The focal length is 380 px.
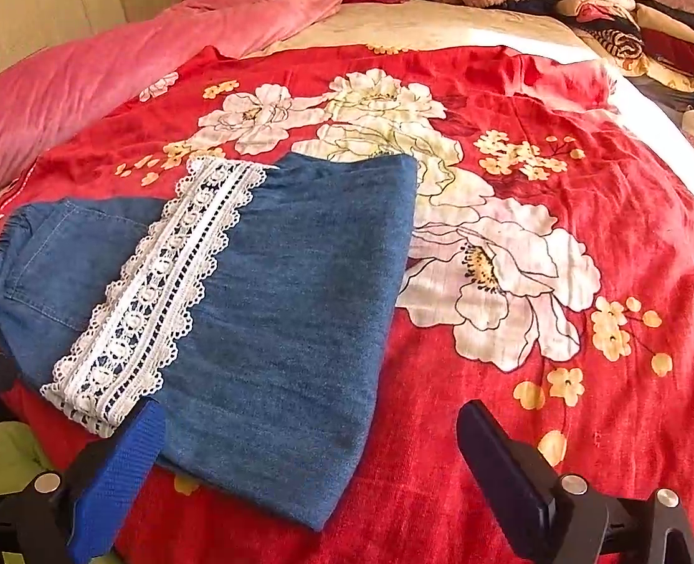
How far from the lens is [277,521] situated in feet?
0.484

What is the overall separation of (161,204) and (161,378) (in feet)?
0.546

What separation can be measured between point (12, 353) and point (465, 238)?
31.6 centimetres

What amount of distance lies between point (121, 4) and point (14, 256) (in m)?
3.086

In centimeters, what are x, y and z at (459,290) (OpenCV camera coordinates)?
(6.6, 0.5, 21.7)

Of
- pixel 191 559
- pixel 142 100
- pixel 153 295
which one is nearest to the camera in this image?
pixel 191 559

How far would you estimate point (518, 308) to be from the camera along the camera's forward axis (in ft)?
0.675

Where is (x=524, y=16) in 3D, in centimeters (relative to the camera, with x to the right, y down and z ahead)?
(71.6, -102.8, 110.2)

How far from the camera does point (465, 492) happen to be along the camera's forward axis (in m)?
0.146

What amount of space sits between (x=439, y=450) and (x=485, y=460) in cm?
7.1

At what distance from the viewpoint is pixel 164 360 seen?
0.187m

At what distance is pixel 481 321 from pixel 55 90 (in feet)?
2.399

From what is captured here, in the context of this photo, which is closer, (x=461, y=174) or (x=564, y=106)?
(x=461, y=174)

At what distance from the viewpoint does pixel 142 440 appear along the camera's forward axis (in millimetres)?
91

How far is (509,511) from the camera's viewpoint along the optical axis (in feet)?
0.247

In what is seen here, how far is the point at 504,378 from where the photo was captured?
0.178 meters

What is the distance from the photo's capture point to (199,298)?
0.208m

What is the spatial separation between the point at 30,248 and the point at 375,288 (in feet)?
0.880

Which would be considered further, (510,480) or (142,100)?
(142,100)

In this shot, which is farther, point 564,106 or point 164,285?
point 564,106

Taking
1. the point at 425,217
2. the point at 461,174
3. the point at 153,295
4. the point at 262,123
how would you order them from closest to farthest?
1. the point at 153,295
2. the point at 425,217
3. the point at 461,174
4. the point at 262,123

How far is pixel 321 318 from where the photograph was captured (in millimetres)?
196

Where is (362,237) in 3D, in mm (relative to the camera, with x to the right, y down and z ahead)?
(9, -26, 222)
